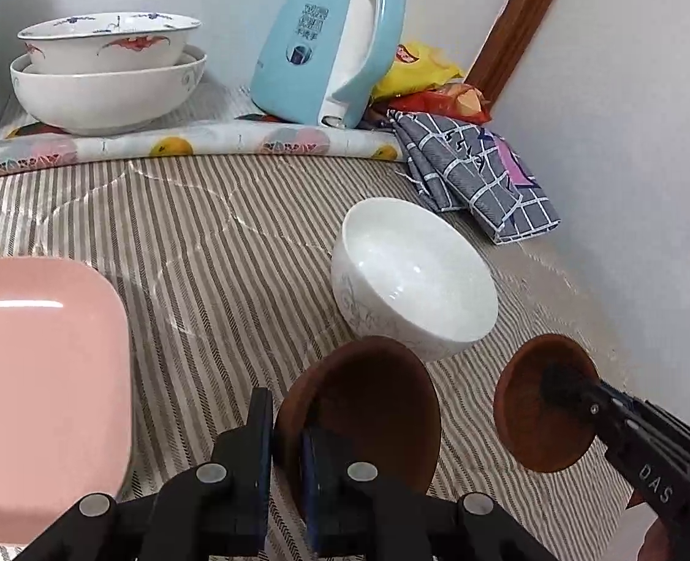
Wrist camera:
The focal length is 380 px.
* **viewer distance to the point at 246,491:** 6.8 centimeters
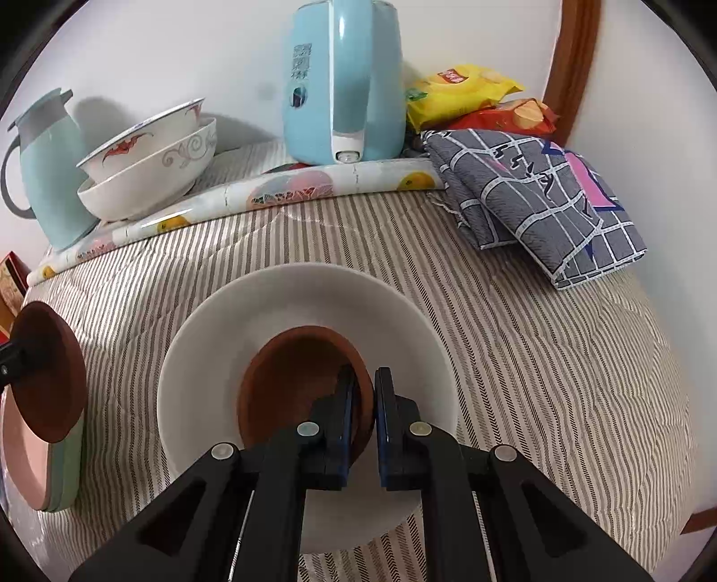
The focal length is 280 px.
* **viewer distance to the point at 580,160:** 24.7 centimeters
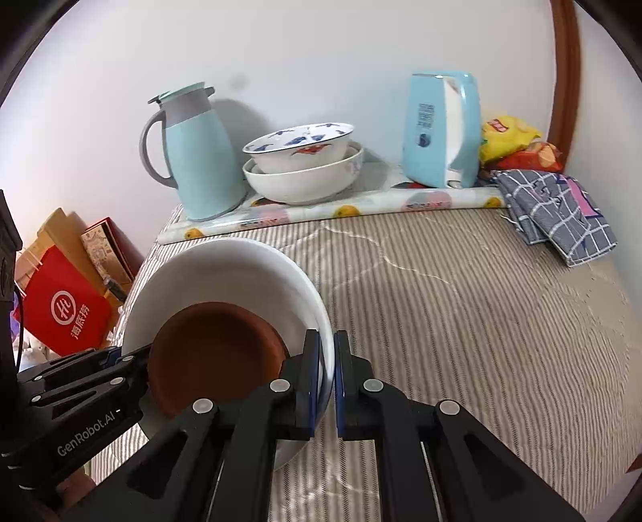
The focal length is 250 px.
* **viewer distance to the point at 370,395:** 7.2 centimeters
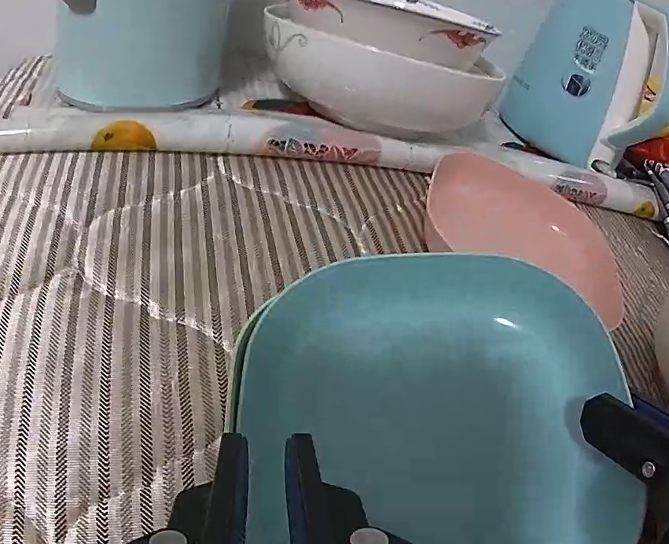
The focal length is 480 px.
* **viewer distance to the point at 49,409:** 15.4 centimeters
